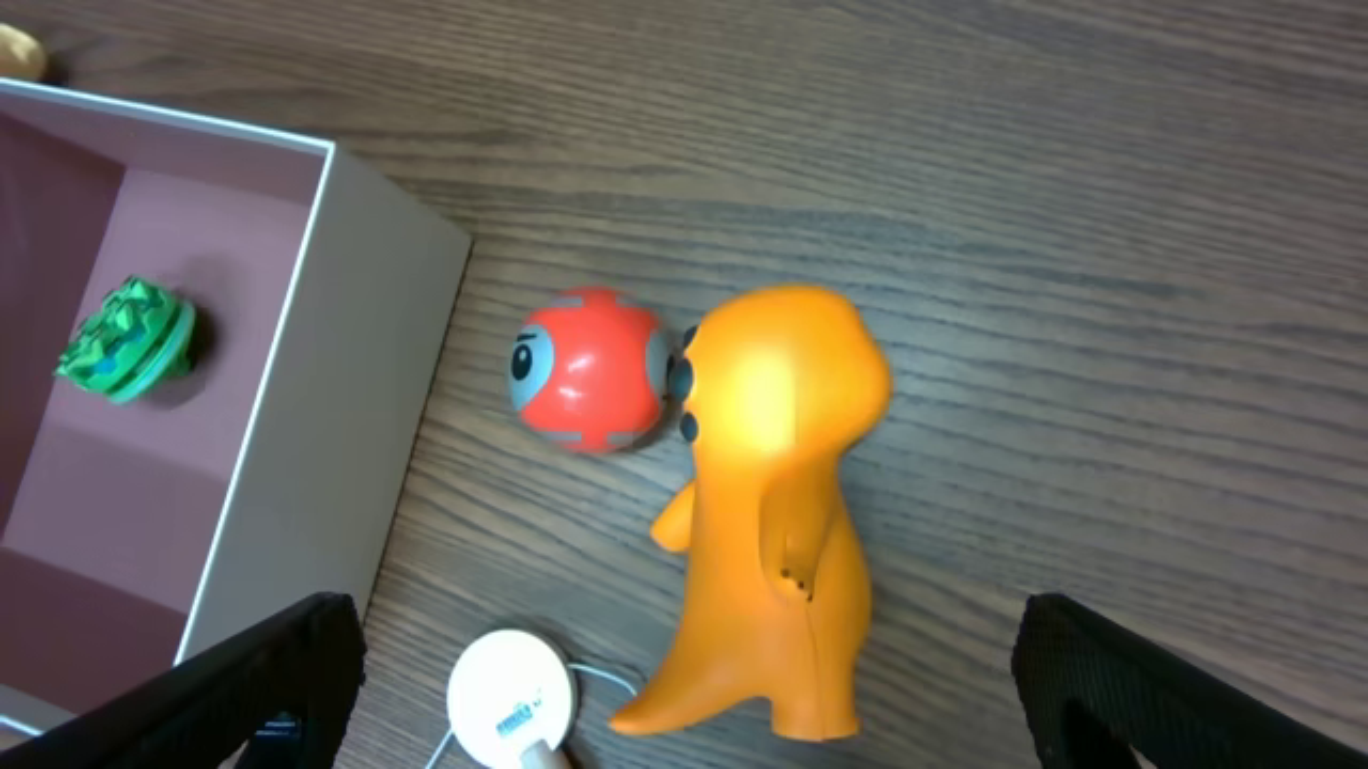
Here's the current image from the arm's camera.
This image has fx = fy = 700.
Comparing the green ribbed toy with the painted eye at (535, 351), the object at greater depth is the green ribbed toy.
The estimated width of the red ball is 53 mm.
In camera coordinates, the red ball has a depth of 226 mm.
